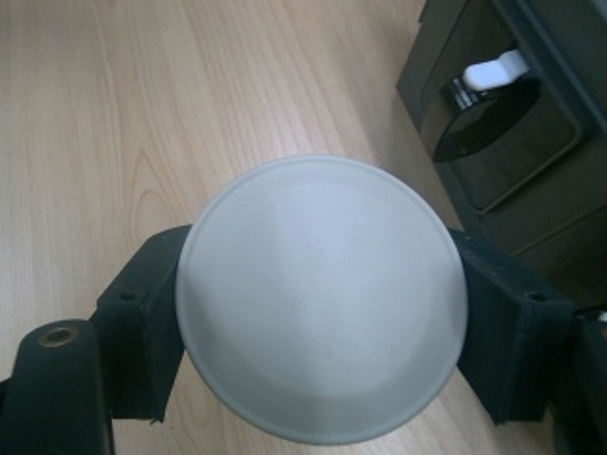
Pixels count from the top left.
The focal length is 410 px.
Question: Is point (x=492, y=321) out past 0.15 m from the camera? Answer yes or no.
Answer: no

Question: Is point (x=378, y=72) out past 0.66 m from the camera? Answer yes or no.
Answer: no

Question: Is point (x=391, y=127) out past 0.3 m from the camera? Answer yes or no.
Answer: yes

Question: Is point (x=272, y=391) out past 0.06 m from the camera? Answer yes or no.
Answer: yes

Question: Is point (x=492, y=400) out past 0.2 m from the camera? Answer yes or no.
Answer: no

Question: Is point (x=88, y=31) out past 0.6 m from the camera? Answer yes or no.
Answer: no

